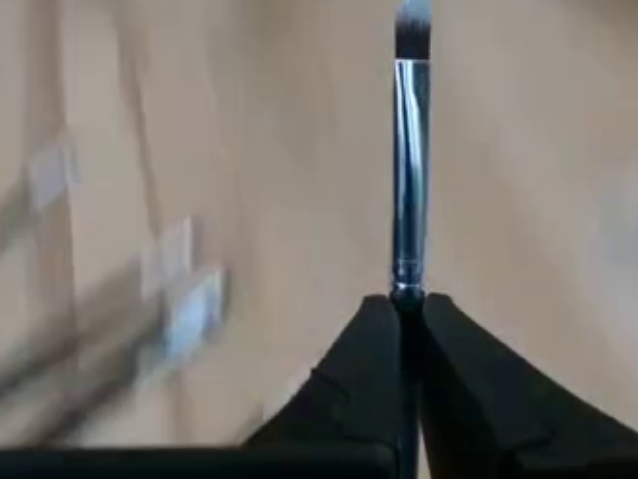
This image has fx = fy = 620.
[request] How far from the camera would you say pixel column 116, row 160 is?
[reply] Approximately 0.377 m.
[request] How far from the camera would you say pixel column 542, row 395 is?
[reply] Approximately 0.069 m.
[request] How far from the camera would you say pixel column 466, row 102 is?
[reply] Approximately 0.379 m.
